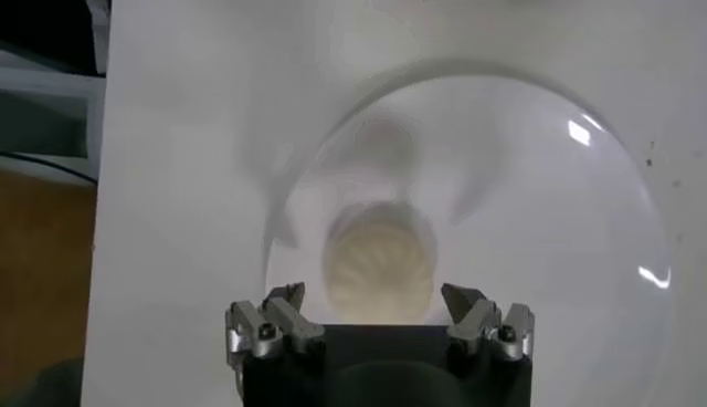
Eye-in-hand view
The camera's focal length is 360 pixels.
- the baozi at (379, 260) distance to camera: 11.0in
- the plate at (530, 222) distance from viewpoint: 11.7in
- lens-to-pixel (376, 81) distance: 11.3in
